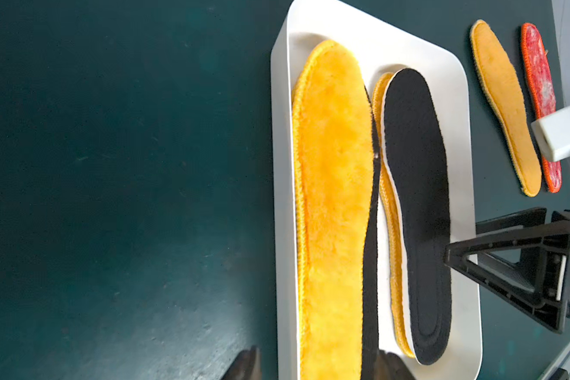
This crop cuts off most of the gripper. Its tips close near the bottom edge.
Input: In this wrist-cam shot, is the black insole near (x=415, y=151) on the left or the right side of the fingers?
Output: Right
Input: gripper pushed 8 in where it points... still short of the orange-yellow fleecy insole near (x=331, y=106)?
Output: No
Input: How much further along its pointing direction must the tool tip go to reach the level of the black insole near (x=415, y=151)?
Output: Around 0.176 m
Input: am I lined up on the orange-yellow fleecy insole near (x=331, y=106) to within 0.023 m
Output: No
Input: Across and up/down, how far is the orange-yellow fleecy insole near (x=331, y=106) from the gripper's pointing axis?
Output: Right: 0.007 m and up: 0.056 m
